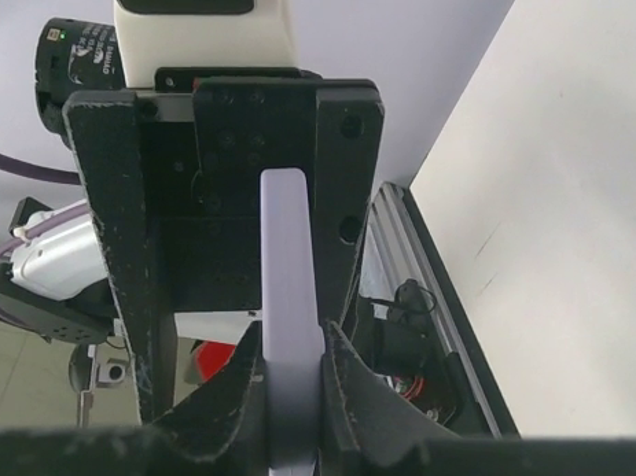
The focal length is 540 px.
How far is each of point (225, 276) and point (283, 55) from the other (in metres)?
0.080

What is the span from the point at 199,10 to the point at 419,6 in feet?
1.946

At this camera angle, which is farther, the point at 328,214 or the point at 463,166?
the point at 463,166

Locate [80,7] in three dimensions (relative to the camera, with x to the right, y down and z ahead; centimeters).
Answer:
(-27.9, -27.0, 63.2)

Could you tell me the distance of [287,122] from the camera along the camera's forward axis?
0.171 metres

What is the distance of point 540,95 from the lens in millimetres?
537

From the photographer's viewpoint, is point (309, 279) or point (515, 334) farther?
point (515, 334)

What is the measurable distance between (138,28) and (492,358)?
44.0 centimetres

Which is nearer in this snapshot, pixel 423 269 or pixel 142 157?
pixel 142 157

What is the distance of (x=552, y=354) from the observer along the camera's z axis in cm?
43.6

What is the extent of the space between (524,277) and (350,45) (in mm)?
391

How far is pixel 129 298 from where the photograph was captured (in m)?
0.174

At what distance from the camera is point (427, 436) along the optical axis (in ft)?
0.232

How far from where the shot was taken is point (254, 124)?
0.559 feet

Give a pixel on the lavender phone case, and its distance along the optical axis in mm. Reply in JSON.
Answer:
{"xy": [289, 247], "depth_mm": 123}

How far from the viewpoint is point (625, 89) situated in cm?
43.6

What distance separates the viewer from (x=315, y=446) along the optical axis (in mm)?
107

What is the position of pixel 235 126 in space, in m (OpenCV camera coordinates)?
(-0.026, -0.035, 0.170)
